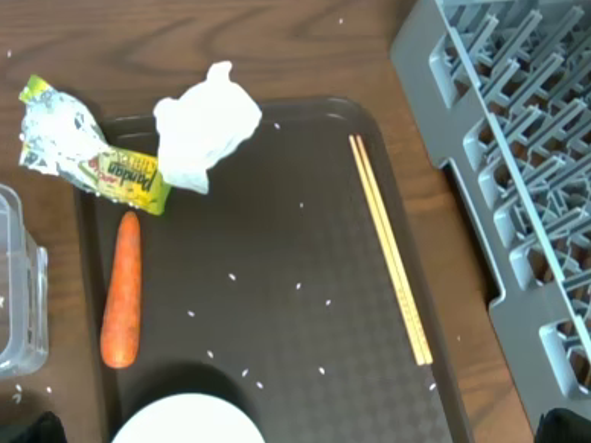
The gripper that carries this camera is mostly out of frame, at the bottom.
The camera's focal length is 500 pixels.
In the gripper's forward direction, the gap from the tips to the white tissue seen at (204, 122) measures forty-one centimetres.
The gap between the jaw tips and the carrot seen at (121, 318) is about thirty-three centimetres.
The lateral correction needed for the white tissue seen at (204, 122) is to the left.
